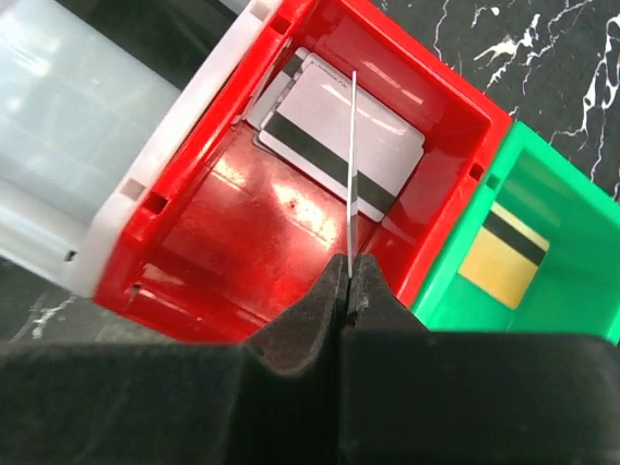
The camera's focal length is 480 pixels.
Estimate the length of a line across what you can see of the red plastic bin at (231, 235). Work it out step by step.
Real span ≈ 11.9 cm
Edge pixels: (198, 124), (421, 284)
Apparent span = √((421 - 198)² + (284 - 124)²) = 274 px
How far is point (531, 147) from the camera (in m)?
0.237
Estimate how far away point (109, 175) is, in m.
0.246
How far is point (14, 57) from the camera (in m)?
0.233
